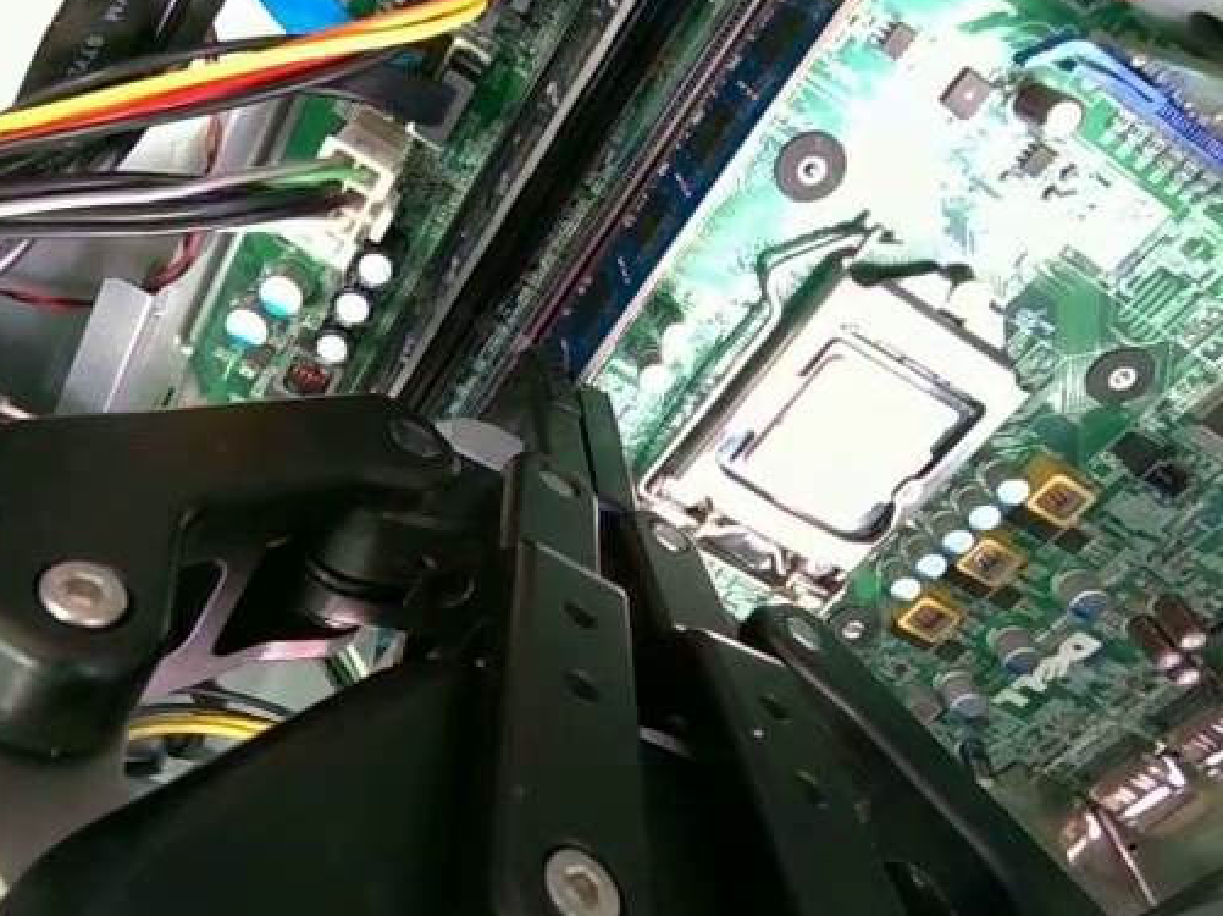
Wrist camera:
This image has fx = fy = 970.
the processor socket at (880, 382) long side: 7.2 centimetres
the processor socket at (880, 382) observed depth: 18.2 centimetres
